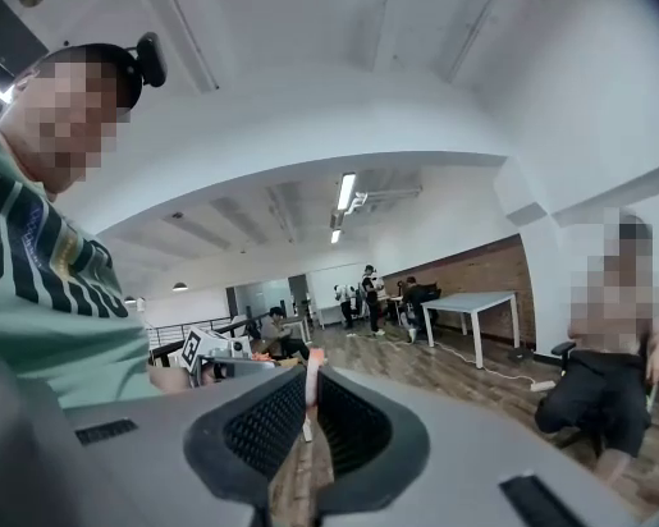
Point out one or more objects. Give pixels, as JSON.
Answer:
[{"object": "thin pink-and-white shrimp", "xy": [311, 381]}]

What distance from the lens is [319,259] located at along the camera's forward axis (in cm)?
558.8

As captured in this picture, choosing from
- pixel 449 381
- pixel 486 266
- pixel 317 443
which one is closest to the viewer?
pixel 317 443

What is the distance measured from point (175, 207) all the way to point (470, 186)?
11.440 feet

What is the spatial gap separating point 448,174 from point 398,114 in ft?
5.927

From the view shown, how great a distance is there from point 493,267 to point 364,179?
268.5 centimetres

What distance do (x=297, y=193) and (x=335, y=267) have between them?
7.861ft

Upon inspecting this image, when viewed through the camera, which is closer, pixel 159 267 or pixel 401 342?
pixel 401 342

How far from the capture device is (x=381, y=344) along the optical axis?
3676mm

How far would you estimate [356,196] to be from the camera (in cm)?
355.3

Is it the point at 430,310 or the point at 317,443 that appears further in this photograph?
the point at 430,310

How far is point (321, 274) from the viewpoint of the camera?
18.098ft

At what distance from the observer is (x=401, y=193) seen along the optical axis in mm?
3569

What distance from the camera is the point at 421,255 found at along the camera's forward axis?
402.0 centimetres

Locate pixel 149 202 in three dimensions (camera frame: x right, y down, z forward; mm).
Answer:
(-1493, -533, 1192)

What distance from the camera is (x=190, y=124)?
1326 millimetres

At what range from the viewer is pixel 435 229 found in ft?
11.061

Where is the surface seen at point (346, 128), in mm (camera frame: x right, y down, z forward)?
(143, -1062, 1352)
